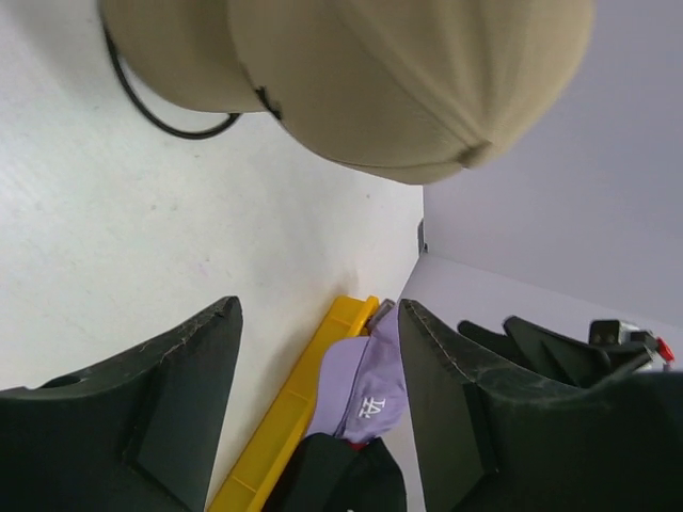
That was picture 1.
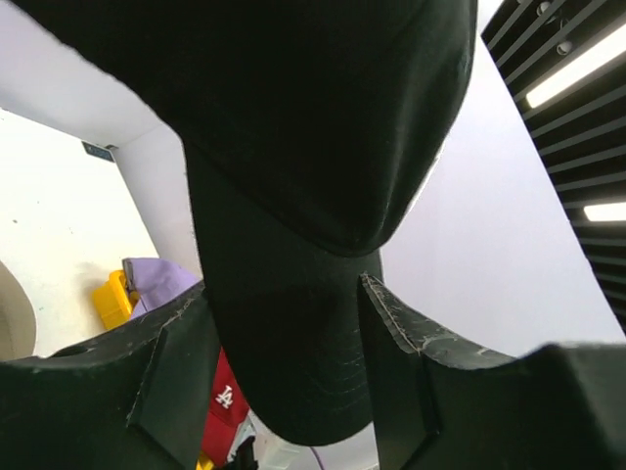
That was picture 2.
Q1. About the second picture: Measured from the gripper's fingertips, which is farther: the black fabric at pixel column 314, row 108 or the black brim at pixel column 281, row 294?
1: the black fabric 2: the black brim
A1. 1

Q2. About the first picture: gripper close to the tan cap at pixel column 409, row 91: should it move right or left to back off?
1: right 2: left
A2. 2

